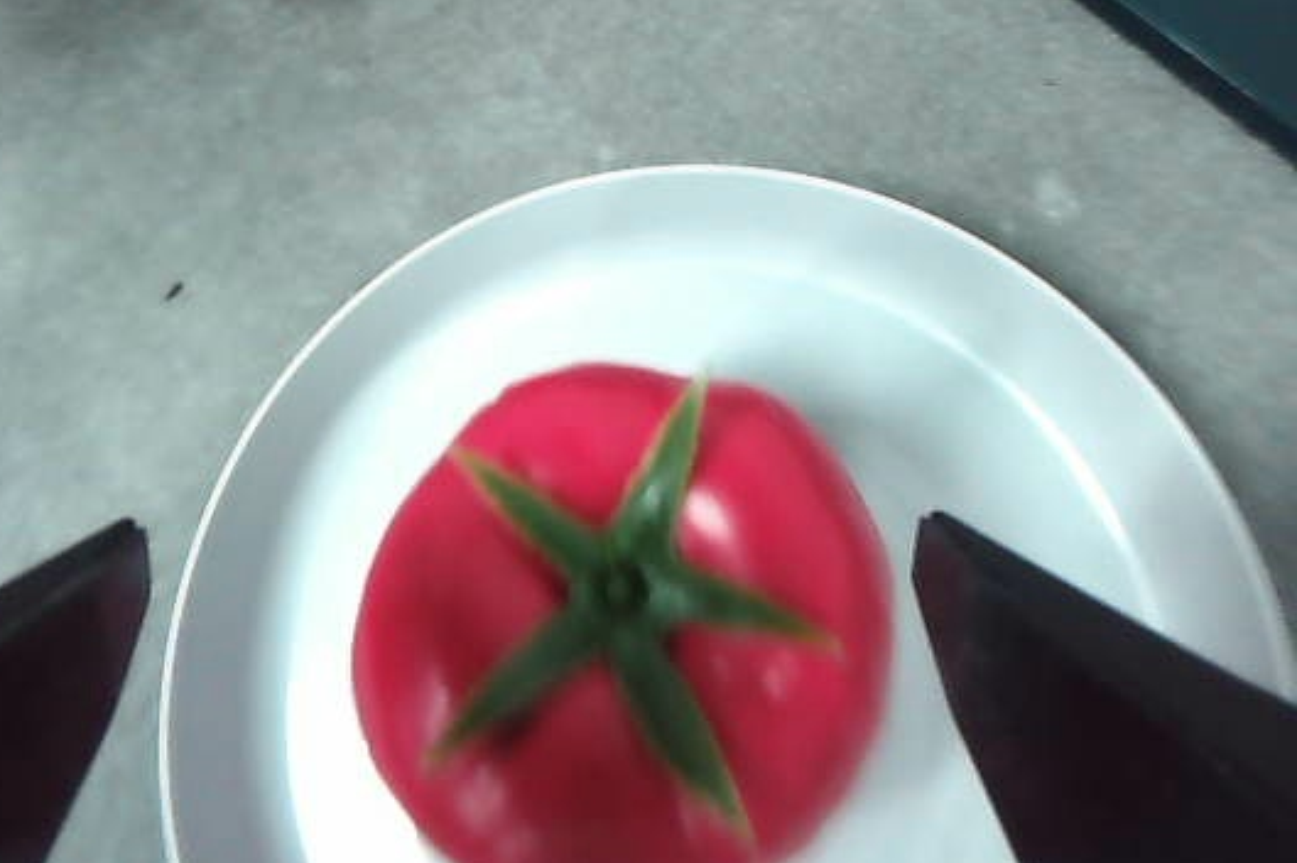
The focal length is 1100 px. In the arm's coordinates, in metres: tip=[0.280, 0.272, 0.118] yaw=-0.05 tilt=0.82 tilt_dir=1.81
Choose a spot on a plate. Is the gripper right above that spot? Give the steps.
Plate: at (962, 386)
Where the gripper would land: (591, 582)
Gap right in the image ≈ 0.054 m
Gap up in the image ≈ 0.042 m
Image right, in the arm's axes = (cos(yaw), sin(yaw)) = (cos(-0.05), sin(-0.05)) = (0.999, -0.050)
Image up, in the arm's axes = (-sin(yaw), cos(yaw)) = (0.050, 0.999)
Move = gap right × image right + gap up × image up = 0.054 × (0.999, -0.050) + 0.042 × (0.050, 0.999) = (0.056, 0.039) m
Goal = tip + move = (0.280, 0.272) + (0.056, 0.039) = (0.336, 0.311) m
Length of the move = √(0.056² + 0.039²) = 0.068 m
Lined up (within 0.02 m)? 0.068 ≥ 0.02, so no
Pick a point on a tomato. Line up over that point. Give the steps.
Tomato: at (623, 626)
Where the gripper would land: (591, 582)
Gap right in the image ≈ 0.004 m
Gap up in the image ≈ -0.005 m
Image right, in the arm's axes = (cos(yaw), sin(yaw)) = (cos(-0.05), sin(-0.05)) = (0.999, -0.050)
Image up, in the arm's axes = (-sin(yaw), cos(yaw)) = (0.050, 0.999)
Move = gap right × image right + gap up × image up = 0.004 × (0.999, -0.050) + (-0.005) × (0.050, 0.999) = (0.004, -0.005) m
Goal = tip + move = (0.280, 0.272) + (0.004, -0.005) = (0.284, 0.267) m
Length of the move = √(0.004² + (-0.005)²) = 0.006 m
Lined up before moving (within 0.02 m)? 0.006 < 0.02, so yes
